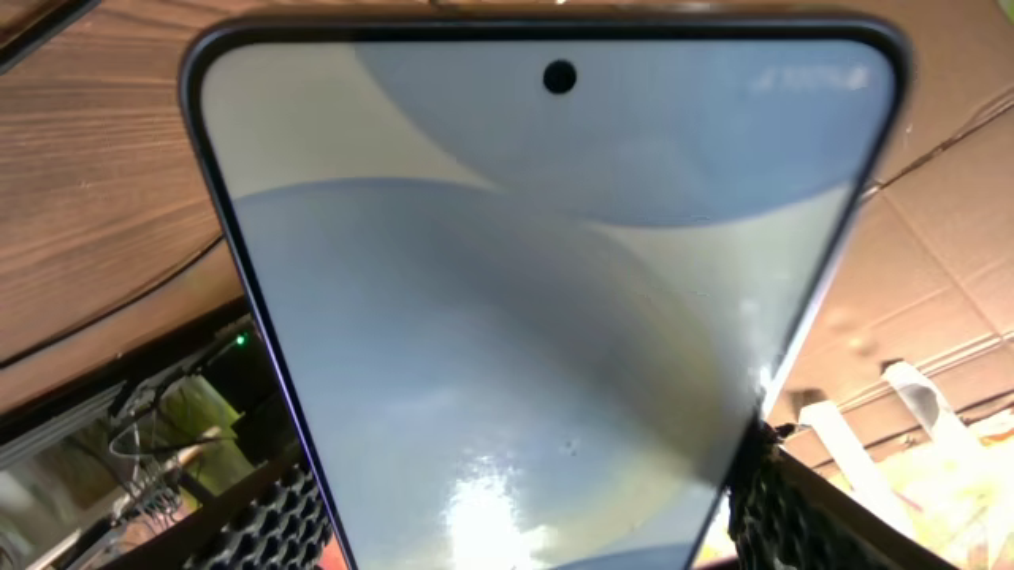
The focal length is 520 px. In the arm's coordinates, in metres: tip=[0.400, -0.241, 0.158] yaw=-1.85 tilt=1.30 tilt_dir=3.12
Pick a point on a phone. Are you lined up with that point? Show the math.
Phone: at (536, 192)
Where the gripper would land if it went straight down: (503, 467)
Gap right in the image ≈ 0.035 m
Gap up in the image ≈ 0.028 m
Image right, in the arm's axes = (cos(yaw), sin(yaw)) = (cos(-1.85), sin(-1.85)) = (-0.276, -0.961)
Image up, in the arm's axes = (-sin(yaw), cos(yaw)) = (0.961, -0.276)
Move = gap right * image right + gap up * image up = 0.035 * (-0.276, -0.961) + 0.028 * (0.961, -0.276) = (0.017, -0.041) m
Goal = tip + move = (0.400, -0.241) + (0.017, -0.041) = (0.417, -0.282) m
Distance to move = sqrt(0.017^2 + (-0.041)^2) = 0.044 m
Lined up (within 0.02 m)? 0.044 >= 0.02, so no
